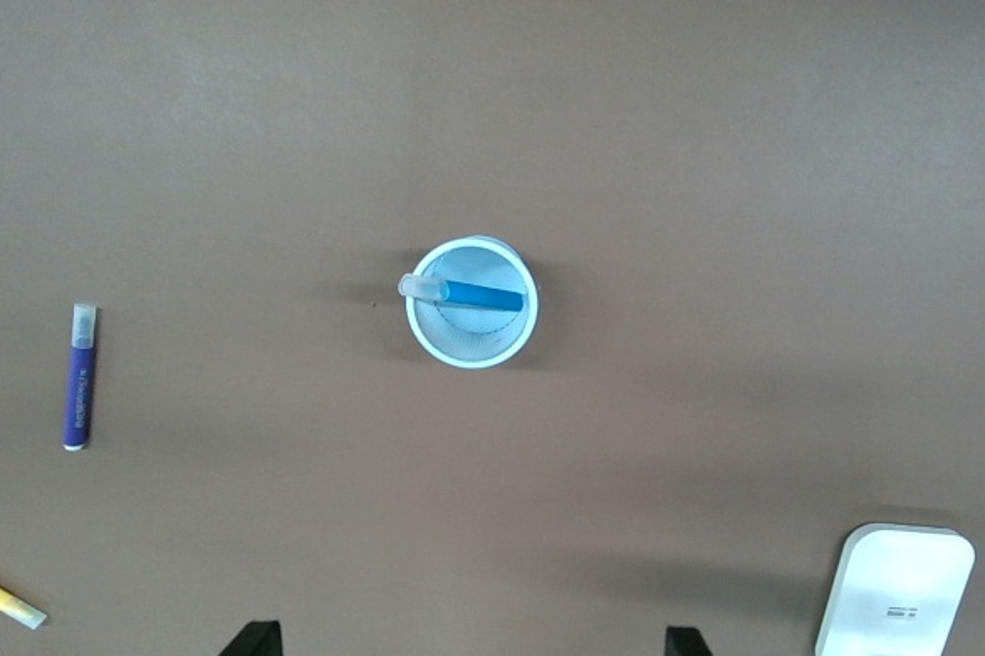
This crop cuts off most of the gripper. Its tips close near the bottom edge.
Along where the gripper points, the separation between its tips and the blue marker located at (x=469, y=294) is 32.6 centimeters.
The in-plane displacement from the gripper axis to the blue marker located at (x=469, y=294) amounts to 2.5 centimeters to the left and 10.4 centimeters up.
